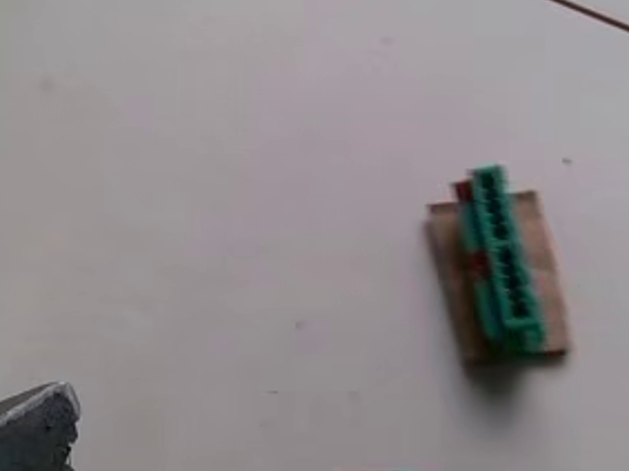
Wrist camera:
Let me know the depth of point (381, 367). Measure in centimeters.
Depth: 20.4 cm.
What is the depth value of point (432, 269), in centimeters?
21.5 cm from the camera.
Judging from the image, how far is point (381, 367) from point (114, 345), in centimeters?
About 6.5 cm.
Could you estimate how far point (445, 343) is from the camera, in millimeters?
The depth is 206 mm.
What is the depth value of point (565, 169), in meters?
0.228 m or so.
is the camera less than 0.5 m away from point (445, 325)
Yes
